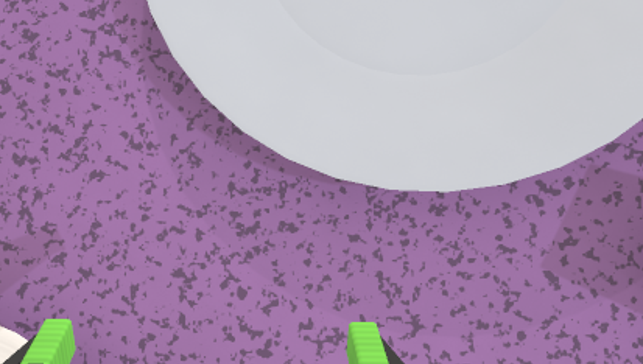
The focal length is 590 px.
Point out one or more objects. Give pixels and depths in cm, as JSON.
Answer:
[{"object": "plate", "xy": [441, 0], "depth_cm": 26.6}]

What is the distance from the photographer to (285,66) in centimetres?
25.4

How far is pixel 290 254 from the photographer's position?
0.252 meters

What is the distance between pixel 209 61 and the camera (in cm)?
24.4

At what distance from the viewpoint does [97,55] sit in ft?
0.860

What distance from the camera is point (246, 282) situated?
25.0 centimetres

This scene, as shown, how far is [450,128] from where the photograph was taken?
0.249 meters
